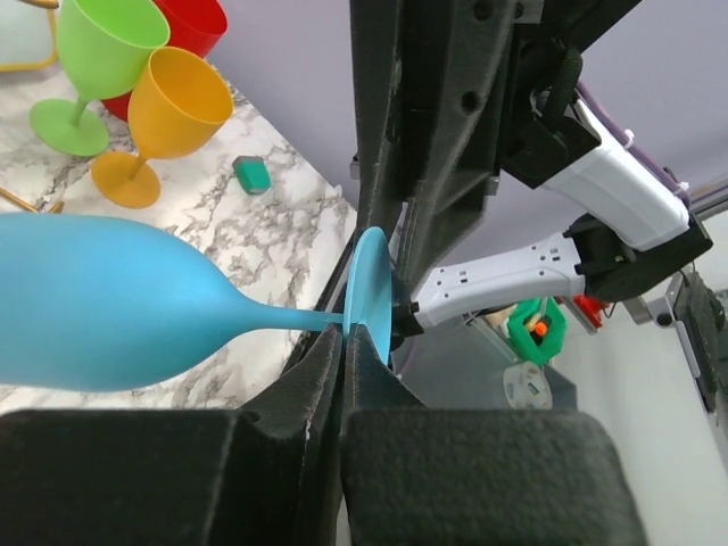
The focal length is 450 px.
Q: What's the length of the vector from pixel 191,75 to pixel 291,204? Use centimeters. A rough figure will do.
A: 28 cm
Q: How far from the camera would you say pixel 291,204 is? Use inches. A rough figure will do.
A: 27 in
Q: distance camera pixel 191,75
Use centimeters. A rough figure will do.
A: 44 cm
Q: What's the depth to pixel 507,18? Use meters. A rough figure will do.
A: 0.16 m
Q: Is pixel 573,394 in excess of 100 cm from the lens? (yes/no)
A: yes
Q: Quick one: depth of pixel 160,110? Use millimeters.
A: 394 mm
